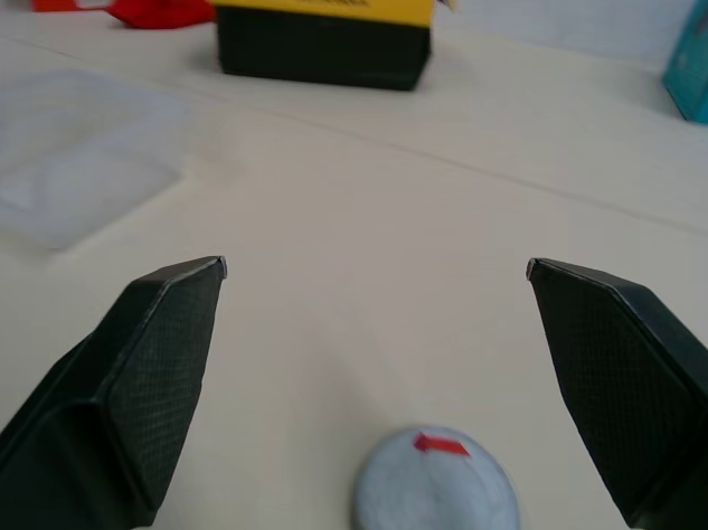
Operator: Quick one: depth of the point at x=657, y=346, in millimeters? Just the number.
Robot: 62
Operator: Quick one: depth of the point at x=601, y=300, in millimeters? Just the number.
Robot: 74
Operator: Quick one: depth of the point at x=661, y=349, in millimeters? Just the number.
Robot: 62
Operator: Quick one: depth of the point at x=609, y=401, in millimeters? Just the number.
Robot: 71
